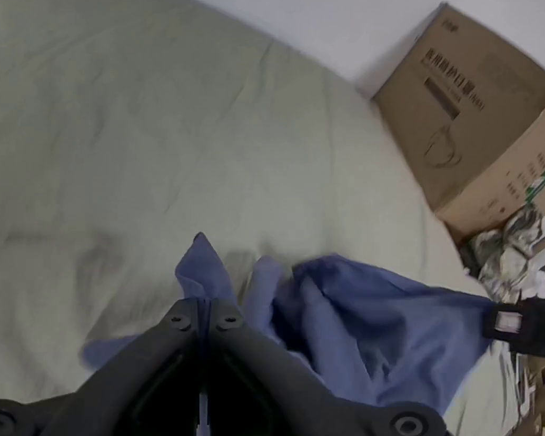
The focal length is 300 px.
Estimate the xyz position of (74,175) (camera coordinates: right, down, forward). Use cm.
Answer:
(-21.2, -4.1, 27.1)

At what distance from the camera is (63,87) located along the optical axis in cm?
32.6

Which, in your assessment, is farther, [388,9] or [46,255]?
[388,9]

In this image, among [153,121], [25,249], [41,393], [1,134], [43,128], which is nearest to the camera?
[41,393]

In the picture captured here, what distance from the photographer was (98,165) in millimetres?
301

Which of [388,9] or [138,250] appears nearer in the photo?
[138,250]

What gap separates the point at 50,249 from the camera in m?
0.22

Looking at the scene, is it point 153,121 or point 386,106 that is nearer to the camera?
point 153,121

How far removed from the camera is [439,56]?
828mm

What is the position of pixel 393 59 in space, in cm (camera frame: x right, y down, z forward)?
(49.6, -57.4, 99.8)

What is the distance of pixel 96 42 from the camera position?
1.389ft

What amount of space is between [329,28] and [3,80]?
0.97 meters

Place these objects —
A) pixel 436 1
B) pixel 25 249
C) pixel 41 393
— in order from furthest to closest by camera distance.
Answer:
pixel 436 1 → pixel 25 249 → pixel 41 393

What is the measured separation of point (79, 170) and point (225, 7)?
81.3cm

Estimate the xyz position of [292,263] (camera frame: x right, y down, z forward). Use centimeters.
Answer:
(2.8, 6.1, 40.3)

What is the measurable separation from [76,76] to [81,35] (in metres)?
0.15

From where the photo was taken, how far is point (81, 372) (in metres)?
0.18

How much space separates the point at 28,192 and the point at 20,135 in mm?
85

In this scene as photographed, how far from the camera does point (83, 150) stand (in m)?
0.30

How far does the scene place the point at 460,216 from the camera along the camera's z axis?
0.75m

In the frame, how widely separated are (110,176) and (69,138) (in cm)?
7.6

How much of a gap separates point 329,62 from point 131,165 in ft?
2.98

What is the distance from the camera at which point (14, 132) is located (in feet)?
0.79
